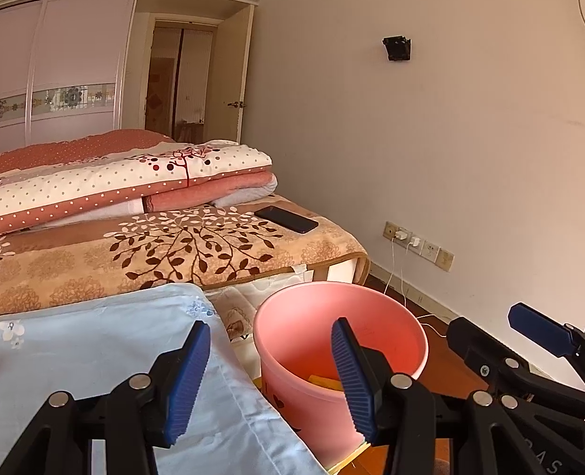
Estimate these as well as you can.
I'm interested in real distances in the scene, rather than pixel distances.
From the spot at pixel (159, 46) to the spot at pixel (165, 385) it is 3.798 m.
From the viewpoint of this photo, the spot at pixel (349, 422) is 0.271 m away.
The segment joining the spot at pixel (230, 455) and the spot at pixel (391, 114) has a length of 1.561 m.
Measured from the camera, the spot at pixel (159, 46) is 2.653 m away.
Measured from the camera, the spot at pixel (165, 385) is 0.075 m away.
